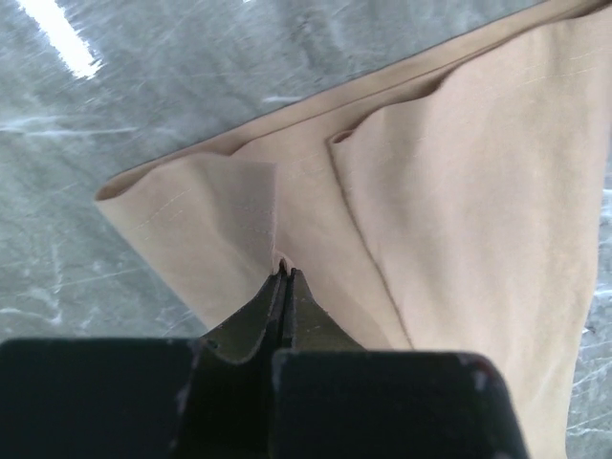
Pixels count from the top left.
The spot at pixel 182,151 vs the spot at pixel 420,254: is the first one farther from the camera? Return JSON.
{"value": false}

The spot at pixel 579,218 vs the spot at pixel 195,100: is the first one farther from the camera? Return JSON.
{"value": true}

The spot at pixel 501,30 vs the spot at pixel 581,119: is the first one farther from the camera? Return JSON.
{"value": false}

Estimate the camera's range to the spot at pixel 428,70. Report lengths in centimeters. Return JSON.
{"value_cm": 15.4}

How far off is the spot at pixel 195,100 from the spot at pixel 501,30 (centimeters)? Return JSON.
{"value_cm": 12.7}

Tell me how far it is between the spot at pixel 182,151 and the spot at pixel 581,119. Report lengths in centimeters. Return JSON.
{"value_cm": 18.8}

